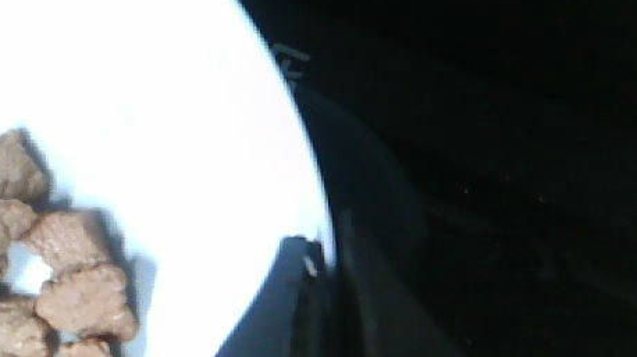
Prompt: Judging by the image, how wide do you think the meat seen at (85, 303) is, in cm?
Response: 2.0 cm

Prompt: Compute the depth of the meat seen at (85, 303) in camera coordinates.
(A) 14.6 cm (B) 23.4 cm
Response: A

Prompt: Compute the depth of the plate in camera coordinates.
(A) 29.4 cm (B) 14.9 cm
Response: B

